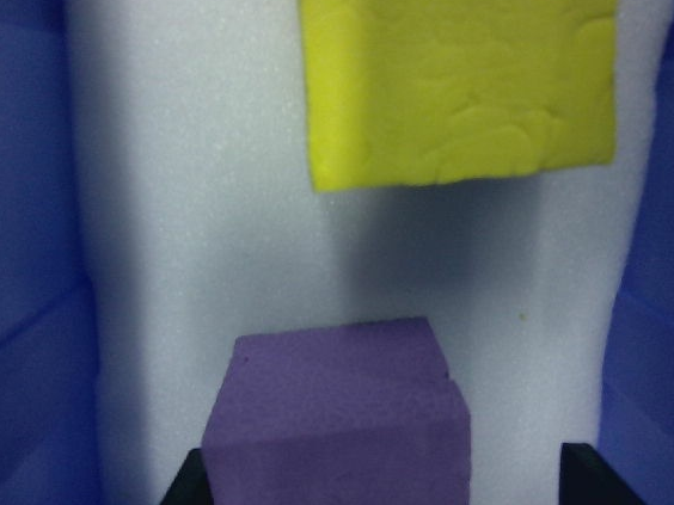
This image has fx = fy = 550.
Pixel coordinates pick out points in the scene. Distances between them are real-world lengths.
Report the point-to-point distance between point (552, 49) and point (607, 455).

145 mm

how far away is point (667, 247) from the camera in this shot

158 mm

If you measured straight from point (154, 496) to point (584, 87) with a ruler, what would you get?

181 mm

